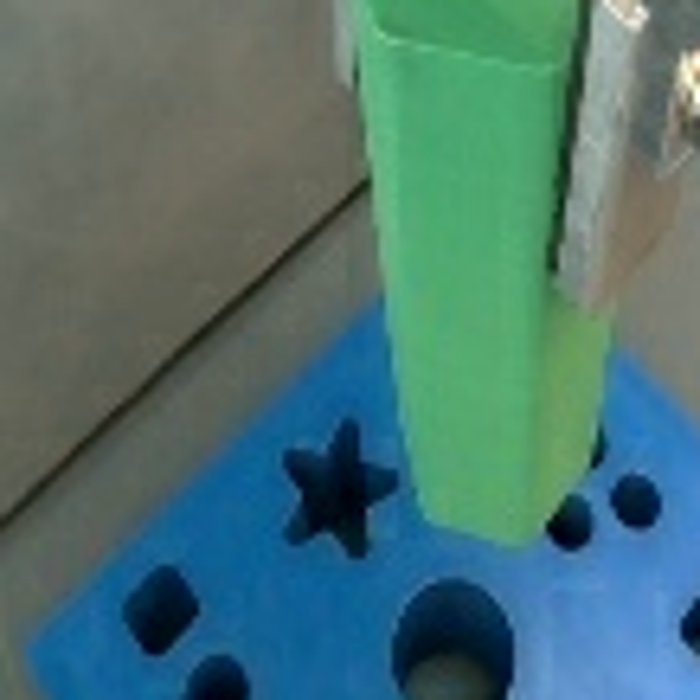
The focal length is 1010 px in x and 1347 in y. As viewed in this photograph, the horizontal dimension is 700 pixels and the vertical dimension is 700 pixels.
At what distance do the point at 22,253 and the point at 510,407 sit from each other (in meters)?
0.315

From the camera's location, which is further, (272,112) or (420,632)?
(272,112)

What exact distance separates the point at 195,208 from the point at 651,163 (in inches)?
14.36

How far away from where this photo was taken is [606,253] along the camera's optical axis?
12.7cm

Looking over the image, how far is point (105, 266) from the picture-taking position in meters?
0.446

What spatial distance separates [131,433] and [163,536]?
89 mm

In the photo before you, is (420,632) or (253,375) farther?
(253,375)

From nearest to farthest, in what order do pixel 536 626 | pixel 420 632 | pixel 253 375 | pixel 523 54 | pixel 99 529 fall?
pixel 523 54 < pixel 536 626 < pixel 420 632 < pixel 99 529 < pixel 253 375

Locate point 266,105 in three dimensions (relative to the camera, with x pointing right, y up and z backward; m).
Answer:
(-0.038, 0.086, -0.476)

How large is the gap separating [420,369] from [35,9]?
12.49 inches

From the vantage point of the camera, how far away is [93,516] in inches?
17.31

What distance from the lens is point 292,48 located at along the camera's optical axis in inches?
18.89

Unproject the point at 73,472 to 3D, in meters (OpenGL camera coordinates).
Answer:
(-0.120, -0.040, -0.450)

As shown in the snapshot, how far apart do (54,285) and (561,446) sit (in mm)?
304

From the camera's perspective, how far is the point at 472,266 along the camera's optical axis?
0.141m

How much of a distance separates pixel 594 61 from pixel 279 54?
1.244 feet

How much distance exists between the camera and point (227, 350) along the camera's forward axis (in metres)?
0.473

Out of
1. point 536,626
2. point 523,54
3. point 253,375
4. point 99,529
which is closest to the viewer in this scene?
point 523,54

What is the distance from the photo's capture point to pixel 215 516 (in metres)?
0.379

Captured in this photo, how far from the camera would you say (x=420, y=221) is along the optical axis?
0.454 feet

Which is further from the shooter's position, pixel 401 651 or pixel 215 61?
pixel 215 61

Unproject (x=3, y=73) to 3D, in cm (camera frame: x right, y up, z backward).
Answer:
(-14.1, 8.5, -42.2)

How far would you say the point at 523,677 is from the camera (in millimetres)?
342
